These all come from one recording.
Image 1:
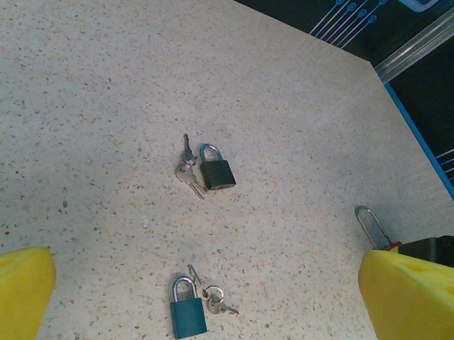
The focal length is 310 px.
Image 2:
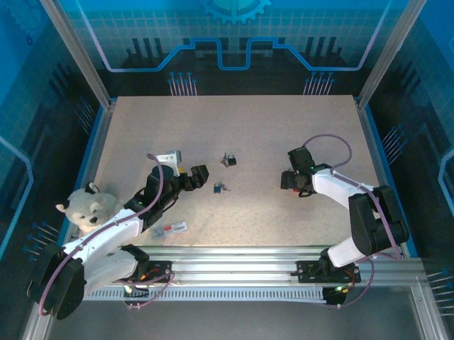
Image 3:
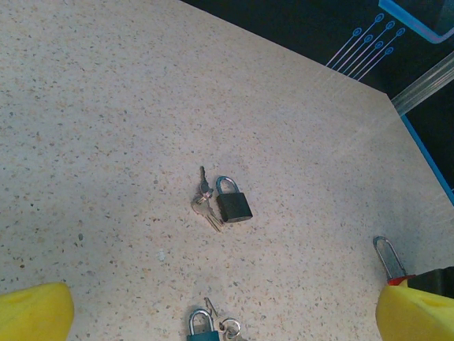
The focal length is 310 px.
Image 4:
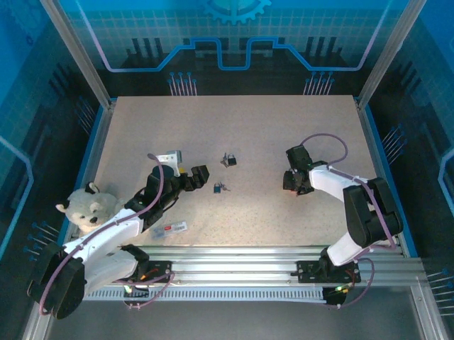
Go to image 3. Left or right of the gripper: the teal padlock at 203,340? left
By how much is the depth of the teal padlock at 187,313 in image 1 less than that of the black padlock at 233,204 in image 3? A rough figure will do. 3 in
